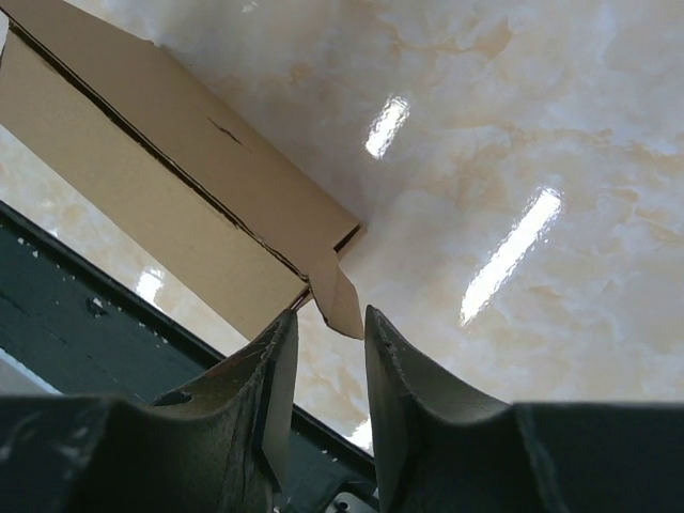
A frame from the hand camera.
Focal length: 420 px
- L/R offset to the box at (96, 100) from the tips in metres? Round it. Use signs: + is right.
= -0.10
- Looking down the gripper's axis, how far ahead of the tips is the box in metres? Round it.
= 0.09
